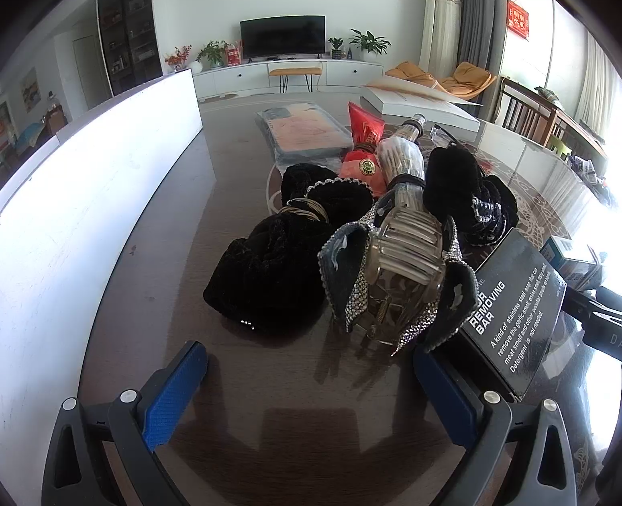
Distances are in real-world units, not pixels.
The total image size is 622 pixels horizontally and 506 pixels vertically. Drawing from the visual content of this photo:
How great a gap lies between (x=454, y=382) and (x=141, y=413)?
0.356 feet

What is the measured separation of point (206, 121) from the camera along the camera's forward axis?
0.340 metres

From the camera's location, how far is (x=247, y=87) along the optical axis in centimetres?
220.4

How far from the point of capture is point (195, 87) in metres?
2.121

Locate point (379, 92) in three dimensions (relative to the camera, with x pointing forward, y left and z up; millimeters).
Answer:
(370, -123, 295)

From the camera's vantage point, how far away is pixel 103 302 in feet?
0.416

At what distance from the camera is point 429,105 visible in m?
0.344

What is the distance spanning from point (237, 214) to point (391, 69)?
2.365 metres

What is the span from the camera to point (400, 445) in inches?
3.18

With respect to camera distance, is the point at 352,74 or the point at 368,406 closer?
the point at 368,406

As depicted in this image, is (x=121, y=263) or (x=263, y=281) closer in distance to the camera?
(x=263, y=281)

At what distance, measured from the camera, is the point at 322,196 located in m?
0.135

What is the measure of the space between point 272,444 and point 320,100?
47.1 centimetres

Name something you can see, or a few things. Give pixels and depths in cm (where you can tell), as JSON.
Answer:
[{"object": "red packet", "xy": [365, 127], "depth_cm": 20.1}, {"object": "wrapped flat package", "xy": [302, 135], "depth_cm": 24.3}, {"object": "white board", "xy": [86, 187]}]

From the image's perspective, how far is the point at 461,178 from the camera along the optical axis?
0.115 m

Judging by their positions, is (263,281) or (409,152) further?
(409,152)

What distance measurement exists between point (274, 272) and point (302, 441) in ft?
0.250

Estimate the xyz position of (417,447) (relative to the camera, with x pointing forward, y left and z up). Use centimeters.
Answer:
(7.9, -4.9, -8.7)
